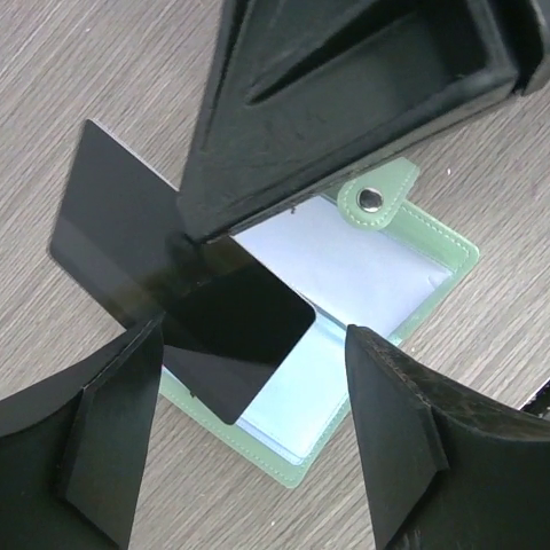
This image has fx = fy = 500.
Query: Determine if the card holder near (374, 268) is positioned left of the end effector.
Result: No
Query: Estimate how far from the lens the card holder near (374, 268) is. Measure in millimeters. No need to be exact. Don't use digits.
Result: Two hundred twenty-nine millimetres
